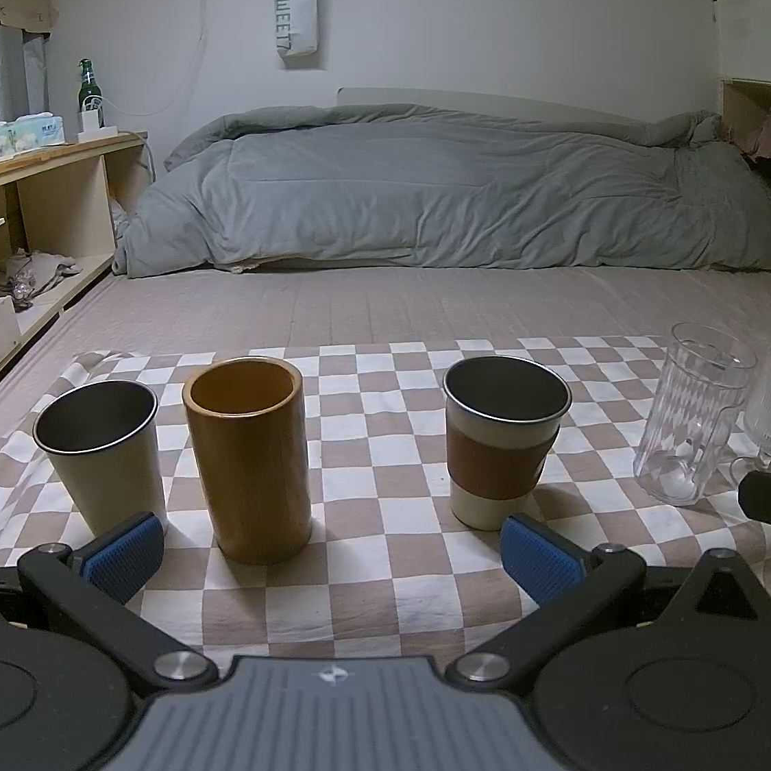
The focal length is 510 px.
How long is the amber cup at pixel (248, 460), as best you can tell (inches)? 5.3
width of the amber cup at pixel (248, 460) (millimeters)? 65
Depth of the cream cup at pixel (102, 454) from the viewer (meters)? 0.268
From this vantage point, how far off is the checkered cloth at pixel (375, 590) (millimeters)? 301
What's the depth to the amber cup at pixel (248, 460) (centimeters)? 27.7
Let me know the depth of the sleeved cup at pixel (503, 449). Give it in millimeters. 292
